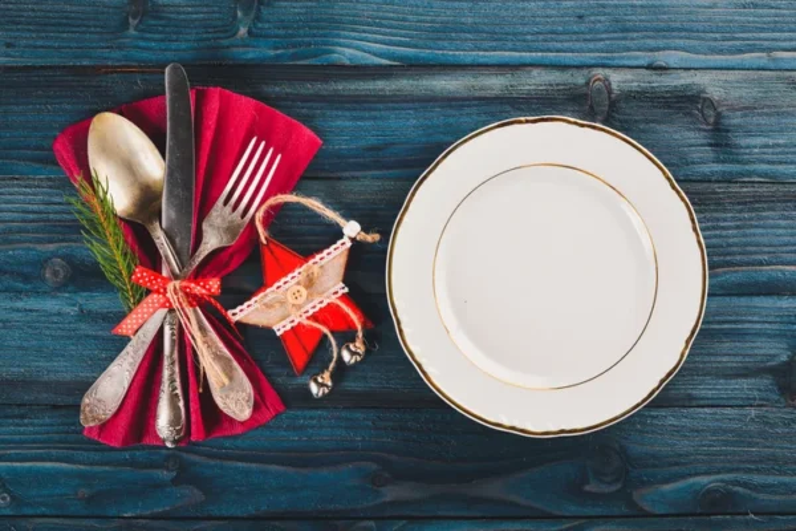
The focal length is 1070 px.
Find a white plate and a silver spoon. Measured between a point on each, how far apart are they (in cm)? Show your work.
White plate: pixel (547, 276), depth ≈ 67.8 cm
Silver spoon: pixel (143, 206), depth ≈ 66.8 cm
Gap in the image plane ≈ 25.7 cm
Depth gap = 67.8 − 66.8 = 1.0 cm
Distance = √(gap in the image plane² + depth gap²) = √(25.7² + 1.0²) = 25.7 cm
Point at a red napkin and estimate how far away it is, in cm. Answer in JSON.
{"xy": [212, 175], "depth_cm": 68.0}
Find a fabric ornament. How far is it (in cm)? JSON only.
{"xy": [307, 295], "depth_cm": 67.4}
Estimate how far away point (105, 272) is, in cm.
68.0
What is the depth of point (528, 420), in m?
0.667
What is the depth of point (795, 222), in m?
0.698
